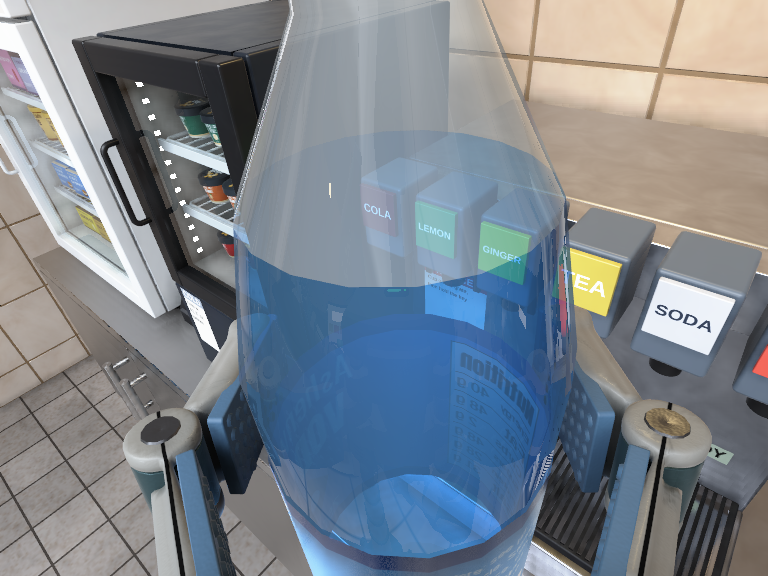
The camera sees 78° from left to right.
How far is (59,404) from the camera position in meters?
2.214

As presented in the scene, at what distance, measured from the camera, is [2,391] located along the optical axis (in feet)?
7.217

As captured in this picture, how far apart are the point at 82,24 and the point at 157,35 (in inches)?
14.22

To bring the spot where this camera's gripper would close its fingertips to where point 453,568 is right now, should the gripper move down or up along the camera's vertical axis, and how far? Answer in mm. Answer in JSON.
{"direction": "down", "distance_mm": 41}

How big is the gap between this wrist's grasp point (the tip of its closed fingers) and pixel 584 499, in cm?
66.1

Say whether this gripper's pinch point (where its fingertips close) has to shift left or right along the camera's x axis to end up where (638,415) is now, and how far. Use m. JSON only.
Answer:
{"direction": "right", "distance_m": 0.043}

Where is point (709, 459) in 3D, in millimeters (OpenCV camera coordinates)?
(451, 238, 651)

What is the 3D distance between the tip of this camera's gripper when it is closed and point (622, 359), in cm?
62.5

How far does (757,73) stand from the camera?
701 millimetres

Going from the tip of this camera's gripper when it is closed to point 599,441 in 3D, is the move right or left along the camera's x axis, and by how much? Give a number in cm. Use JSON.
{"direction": "right", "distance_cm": 3.8}

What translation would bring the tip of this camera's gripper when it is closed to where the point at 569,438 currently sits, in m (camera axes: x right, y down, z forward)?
(0.037, 0.015, -0.023)

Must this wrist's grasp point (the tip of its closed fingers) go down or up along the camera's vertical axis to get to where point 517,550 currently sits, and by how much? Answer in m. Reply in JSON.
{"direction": "down", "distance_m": 0.045}

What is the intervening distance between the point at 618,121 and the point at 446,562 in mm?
855

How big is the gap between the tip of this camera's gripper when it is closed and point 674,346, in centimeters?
42.0

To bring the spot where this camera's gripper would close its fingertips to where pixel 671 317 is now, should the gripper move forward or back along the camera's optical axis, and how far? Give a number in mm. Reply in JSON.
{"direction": "forward", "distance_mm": 297}

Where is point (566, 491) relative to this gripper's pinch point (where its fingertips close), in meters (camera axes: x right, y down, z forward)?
(0.256, 0.272, 0.542)

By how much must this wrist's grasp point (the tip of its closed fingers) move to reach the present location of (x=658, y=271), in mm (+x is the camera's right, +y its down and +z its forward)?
(242, -35, 292)

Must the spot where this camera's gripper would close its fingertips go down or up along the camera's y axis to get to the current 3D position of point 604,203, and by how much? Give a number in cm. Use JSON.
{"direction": "up", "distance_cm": 12.3}

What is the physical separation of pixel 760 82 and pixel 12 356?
2792 mm

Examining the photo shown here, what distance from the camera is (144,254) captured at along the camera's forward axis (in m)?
1.095
